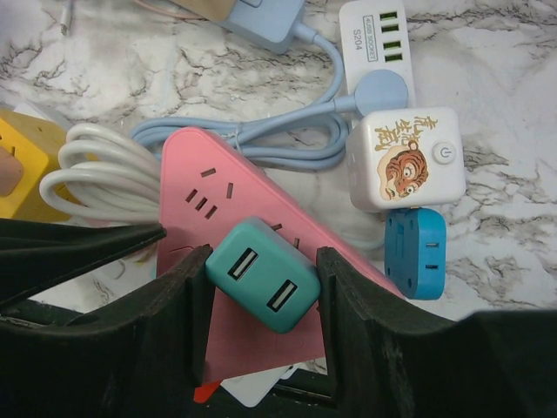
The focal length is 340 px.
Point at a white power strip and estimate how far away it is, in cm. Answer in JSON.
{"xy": [374, 30], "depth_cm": 25.1}
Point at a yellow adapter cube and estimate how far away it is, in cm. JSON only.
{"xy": [31, 139], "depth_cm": 21.3}
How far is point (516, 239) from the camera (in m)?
0.276
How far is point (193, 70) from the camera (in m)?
0.292
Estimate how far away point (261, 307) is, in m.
0.127
